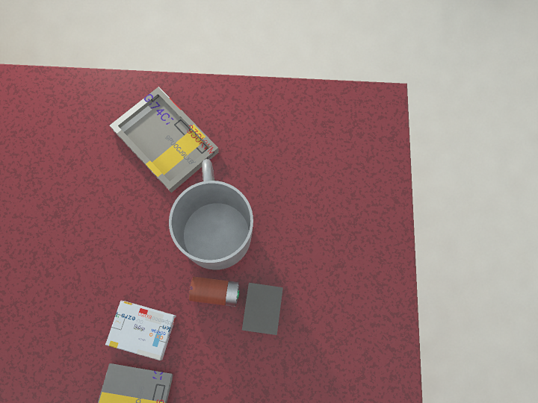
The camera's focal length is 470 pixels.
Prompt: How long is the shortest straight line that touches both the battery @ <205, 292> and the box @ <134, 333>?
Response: 2.1 cm.

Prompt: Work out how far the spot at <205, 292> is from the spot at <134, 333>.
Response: 8.5 cm.

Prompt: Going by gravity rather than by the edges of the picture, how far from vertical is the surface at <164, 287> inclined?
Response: 90°.

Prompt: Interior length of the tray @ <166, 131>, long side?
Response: 9.2 cm.

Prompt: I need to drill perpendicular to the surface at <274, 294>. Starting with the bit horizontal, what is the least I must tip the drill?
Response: 90°.

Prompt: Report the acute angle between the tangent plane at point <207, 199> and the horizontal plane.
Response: 88°.

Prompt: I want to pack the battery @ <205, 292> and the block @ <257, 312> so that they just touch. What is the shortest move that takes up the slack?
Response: 0.9 cm.

